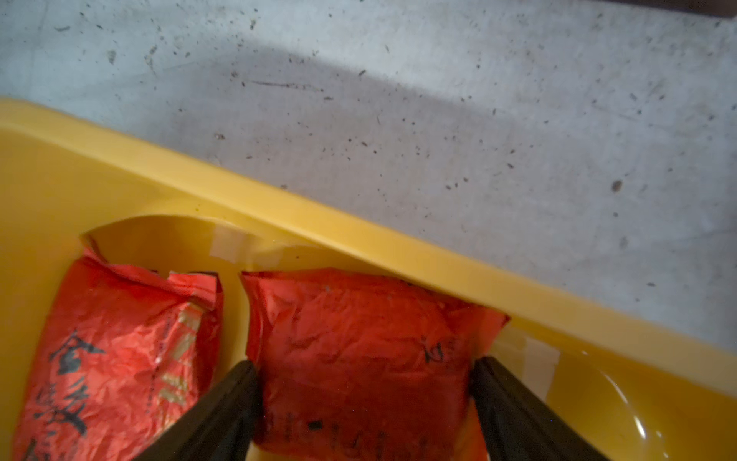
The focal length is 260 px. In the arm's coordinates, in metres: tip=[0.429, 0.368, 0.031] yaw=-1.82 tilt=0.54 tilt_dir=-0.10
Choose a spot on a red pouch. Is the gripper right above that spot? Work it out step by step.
Red pouch: at (364, 348)
Going straight down, the gripper lands at: (365, 372)
Error right in the picture ≈ 0.000 m
Error up in the picture ≈ 0.015 m
Picture right, in the arm's axes = (cos(yaw), sin(yaw)) = (cos(-1.82), sin(-1.82)) = (-0.247, -0.969)
Picture up, in the arm's axes = (-sin(yaw), cos(yaw)) = (0.969, -0.247)
Move = error right × picture right + error up × picture up = 0.000 × (-0.247, -0.969) + 0.015 × (0.969, -0.247) = (0.015, -0.004) m
Goal = tip + move = (0.429, 0.368) + (0.015, -0.004) = (0.444, 0.364) m
Length of the move = √(0.015² + (-0.004)²) = 0.016 m
Lined up (within 0.02 m)? 0.016 < 0.02, so yes
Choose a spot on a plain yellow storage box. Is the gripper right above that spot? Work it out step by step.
Plain yellow storage box: at (216, 224)
Going straight down, the gripper lands at: (365, 372)
Error right in the picture ≈ -0.064 m
Error up in the picture ≈ 0.051 m
Picture right, in the arm's axes = (cos(yaw), sin(yaw)) = (cos(-1.82), sin(-1.82)) = (-0.247, -0.969)
Picture up, in the arm's axes = (-sin(yaw), cos(yaw)) = (0.969, -0.247)
Move = error right × picture right + error up × picture up = -0.064 × (-0.247, -0.969) + 0.051 × (0.969, -0.247) = (0.065, 0.049) m
Goal = tip + move = (0.429, 0.368) + (0.065, 0.049) = (0.494, 0.417) m
Length of the move = √(0.065² + 0.049²) = 0.081 m
Lined up (within 0.02 m)? 0.081 ≥ 0.02, so no
